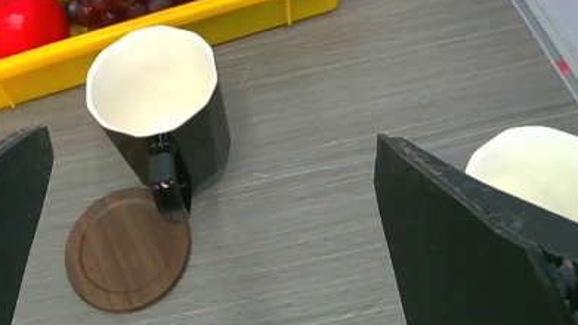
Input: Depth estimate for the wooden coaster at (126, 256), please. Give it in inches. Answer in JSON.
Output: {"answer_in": 15.7}
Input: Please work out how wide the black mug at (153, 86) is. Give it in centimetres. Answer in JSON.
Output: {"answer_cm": 7.5}
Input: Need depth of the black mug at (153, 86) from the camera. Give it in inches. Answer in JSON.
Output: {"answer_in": 14.8}
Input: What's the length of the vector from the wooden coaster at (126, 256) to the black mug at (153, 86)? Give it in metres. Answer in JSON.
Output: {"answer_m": 0.122}
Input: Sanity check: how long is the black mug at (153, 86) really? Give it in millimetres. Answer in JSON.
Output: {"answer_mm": 116}
